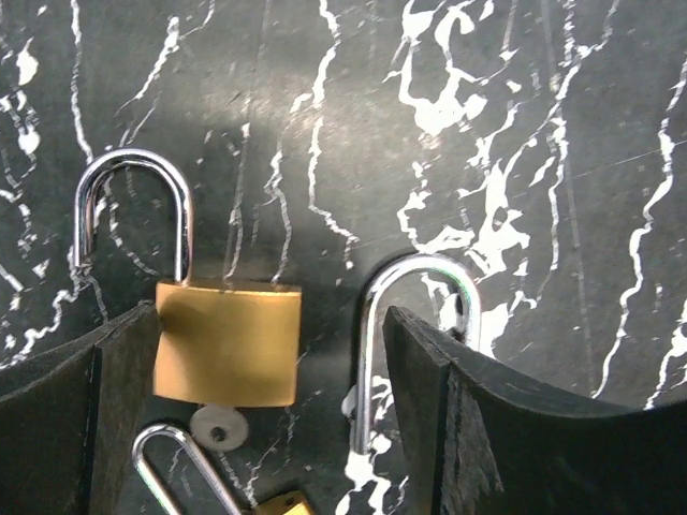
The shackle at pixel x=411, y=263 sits 5.6 cm from the gripper's fingertips.
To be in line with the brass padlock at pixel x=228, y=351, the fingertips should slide 1.3 cm to the left.
